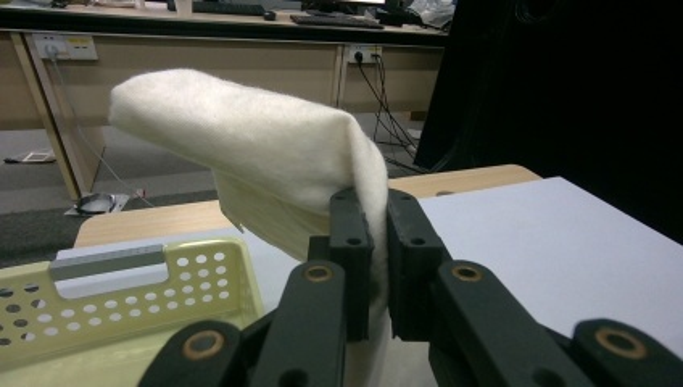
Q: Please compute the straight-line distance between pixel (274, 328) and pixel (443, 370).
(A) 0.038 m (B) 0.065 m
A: (A) 0.038 m
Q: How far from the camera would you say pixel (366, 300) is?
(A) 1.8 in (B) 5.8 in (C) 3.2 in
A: (C) 3.2 in
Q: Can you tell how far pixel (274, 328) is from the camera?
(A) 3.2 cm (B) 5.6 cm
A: (B) 5.6 cm
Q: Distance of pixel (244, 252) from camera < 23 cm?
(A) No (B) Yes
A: (A) No
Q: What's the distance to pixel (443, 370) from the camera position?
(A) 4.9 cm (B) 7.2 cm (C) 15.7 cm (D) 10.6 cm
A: (B) 7.2 cm
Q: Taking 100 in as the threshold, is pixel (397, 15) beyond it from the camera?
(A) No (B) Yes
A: (A) No
